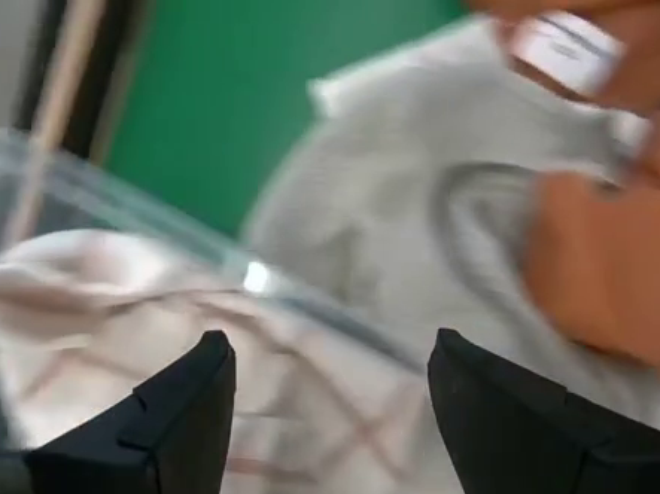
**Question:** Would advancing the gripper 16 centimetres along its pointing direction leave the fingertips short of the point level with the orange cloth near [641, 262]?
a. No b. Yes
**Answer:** a

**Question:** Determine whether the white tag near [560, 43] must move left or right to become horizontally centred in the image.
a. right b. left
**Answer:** b

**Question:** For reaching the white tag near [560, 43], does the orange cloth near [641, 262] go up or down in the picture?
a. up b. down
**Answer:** a

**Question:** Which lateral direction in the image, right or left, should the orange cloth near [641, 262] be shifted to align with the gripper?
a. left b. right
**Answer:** a

